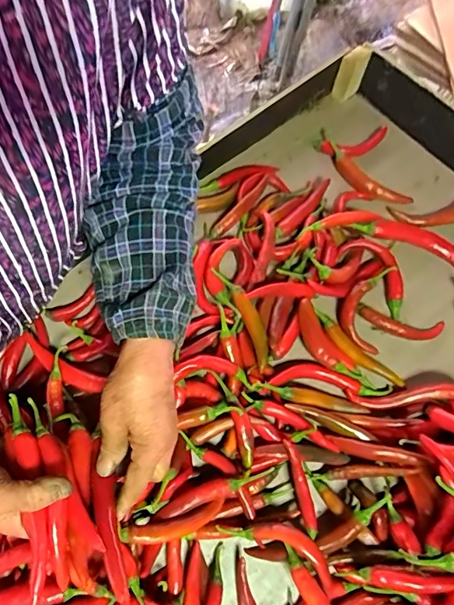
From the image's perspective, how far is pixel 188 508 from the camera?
1.345ft

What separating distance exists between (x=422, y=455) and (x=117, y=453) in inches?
11.68

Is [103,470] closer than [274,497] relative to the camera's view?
Yes

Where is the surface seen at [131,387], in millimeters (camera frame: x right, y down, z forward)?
(-73, 66, 323)

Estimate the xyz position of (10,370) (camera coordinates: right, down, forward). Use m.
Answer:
(-0.244, 0.076, 0.464)

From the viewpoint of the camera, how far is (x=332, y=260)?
54.1 cm

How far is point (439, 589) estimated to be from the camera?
364 mm

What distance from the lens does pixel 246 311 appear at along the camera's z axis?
0.50 metres

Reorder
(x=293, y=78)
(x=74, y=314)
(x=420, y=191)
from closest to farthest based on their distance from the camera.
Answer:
(x=74, y=314) → (x=420, y=191) → (x=293, y=78)

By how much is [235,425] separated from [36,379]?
0.22 metres

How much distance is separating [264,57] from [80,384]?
2323 mm

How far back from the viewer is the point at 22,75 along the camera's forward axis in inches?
8.60

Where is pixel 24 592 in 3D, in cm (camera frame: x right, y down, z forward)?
(-18.1, 26.1, 34.1)

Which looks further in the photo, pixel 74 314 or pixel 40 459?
pixel 74 314

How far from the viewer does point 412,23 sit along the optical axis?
1.34 metres

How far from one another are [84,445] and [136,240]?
0.590 feet

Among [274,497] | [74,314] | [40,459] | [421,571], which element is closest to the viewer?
[40,459]

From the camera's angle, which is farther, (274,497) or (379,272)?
(379,272)

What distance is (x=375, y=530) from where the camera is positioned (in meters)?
0.42

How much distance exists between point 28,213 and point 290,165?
42.9cm

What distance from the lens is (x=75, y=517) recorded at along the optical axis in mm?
308

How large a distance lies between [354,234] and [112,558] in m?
0.45

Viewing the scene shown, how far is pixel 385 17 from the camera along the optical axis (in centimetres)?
253.7
